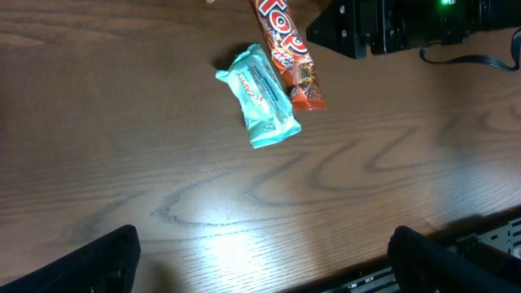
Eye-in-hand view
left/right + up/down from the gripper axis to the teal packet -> Left: 1.4 cm, up: 1.1 cm.
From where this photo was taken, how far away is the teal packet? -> Approx. 30.2 cm.
